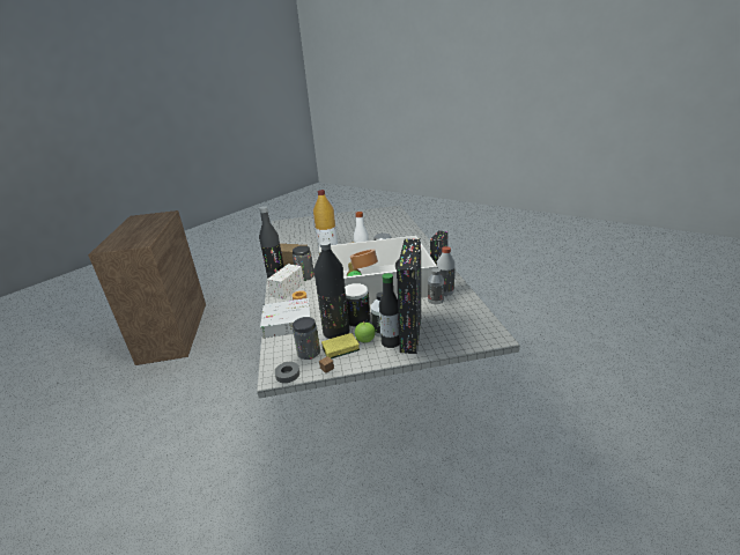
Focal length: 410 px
What's the extra depth of the bottle at [446, 269] beyond the spot at pixel [298, 324]?
[A] 0.26 metres
[B] 0.52 metres
Answer: [A]
Which is closer: the box at [286, 281], the spot at pixel [349, 310]?
[A] the box at [286, 281]
[B] the spot at pixel [349, 310]
Answer: [B]
I'd like the distance from the camera to the spot at pixel [293, 221].
[A] 2.31 metres
[B] 3.26 metres
Answer: [A]
